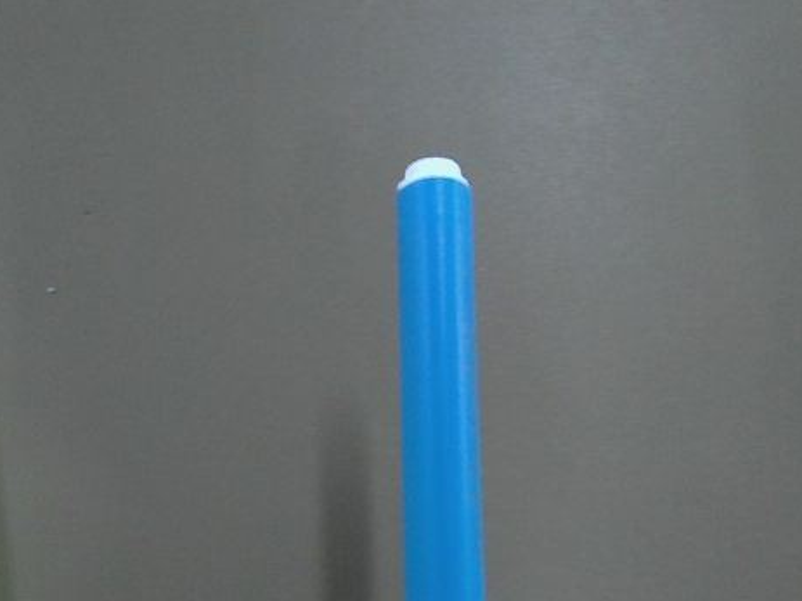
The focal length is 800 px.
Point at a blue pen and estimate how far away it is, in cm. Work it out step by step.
Pixel: (444, 568)
Edge pixels: (403, 464), (478, 462)
Size in the image = √((478 - 403)² + (464 - 462)²) = 75 px
True size ≈ 1.4 cm
Depth = focal length · true size / size in the image = 800 · 1.4 / 75 = 14.9 cm
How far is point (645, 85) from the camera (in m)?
0.287
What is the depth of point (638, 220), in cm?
27.9
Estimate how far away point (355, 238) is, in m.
0.283
